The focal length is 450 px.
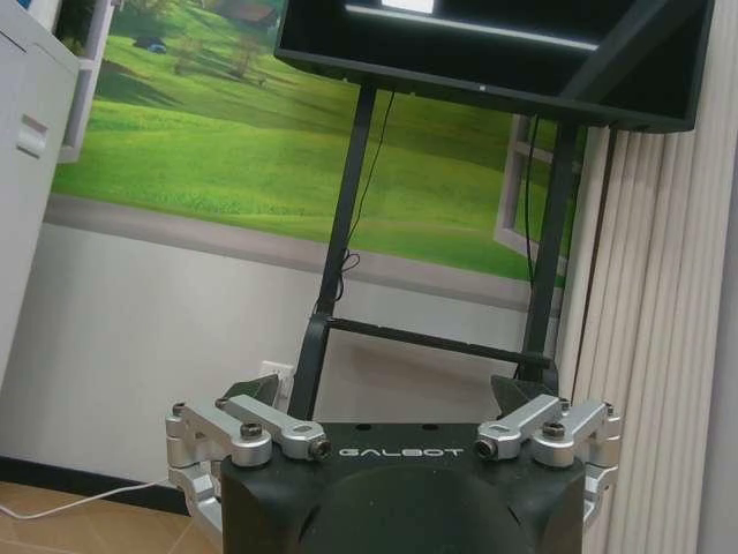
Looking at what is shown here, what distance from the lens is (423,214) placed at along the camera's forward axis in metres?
1.218

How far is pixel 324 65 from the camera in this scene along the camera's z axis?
1002 mm

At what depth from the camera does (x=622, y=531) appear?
102.8 centimetres

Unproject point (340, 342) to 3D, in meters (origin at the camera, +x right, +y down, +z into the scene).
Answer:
(-0.062, 0.165, 1.191)

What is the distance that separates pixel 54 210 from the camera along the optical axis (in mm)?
1191

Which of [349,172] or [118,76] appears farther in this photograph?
[118,76]

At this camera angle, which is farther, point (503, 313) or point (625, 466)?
point (503, 313)

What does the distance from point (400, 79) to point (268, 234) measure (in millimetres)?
512

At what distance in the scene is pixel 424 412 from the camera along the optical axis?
1187 mm

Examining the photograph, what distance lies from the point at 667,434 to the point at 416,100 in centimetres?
103.9

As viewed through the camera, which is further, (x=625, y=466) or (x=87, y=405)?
(x=87, y=405)

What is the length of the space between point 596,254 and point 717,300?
0.306 metres

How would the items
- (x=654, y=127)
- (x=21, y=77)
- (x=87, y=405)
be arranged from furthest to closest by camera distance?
(x=87, y=405)
(x=654, y=127)
(x=21, y=77)

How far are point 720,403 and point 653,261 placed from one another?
0.369 meters

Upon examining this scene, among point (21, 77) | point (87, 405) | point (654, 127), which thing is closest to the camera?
point (21, 77)

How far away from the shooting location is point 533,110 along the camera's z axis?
102.5cm

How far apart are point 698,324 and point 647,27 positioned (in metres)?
0.698

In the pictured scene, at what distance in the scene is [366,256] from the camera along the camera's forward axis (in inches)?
47.57

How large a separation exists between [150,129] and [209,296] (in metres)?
0.480

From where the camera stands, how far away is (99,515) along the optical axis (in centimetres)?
107.5

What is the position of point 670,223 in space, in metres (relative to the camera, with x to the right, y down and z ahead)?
(0.745, -0.137, 1.089)

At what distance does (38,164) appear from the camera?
0.941 metres

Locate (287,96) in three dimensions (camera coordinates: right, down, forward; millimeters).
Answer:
(-209, -500, 1229)
